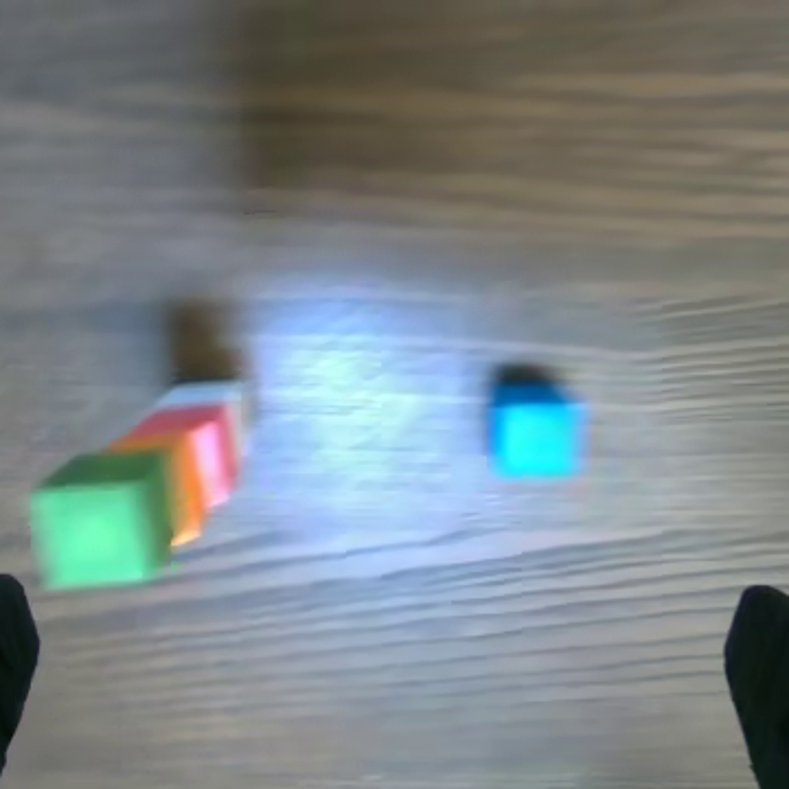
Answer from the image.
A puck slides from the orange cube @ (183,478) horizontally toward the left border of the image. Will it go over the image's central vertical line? No
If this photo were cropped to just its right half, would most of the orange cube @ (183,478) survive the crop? No
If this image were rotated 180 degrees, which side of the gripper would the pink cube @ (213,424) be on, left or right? Right
